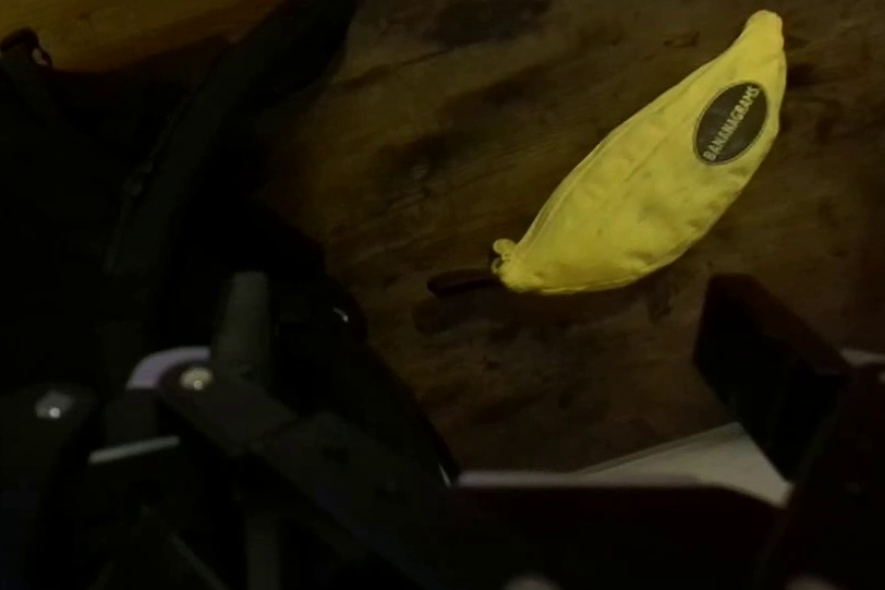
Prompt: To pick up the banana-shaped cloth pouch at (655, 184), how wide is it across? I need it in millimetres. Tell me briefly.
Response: The breadth of the banana-shaped cloth pouch at (655, 184) is about 77 millimetres.

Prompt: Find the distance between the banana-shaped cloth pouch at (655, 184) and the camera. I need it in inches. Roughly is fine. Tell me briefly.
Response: Measured from the camera, the banana-shaped cloth pouch at (655, 184) is 18 inches away.

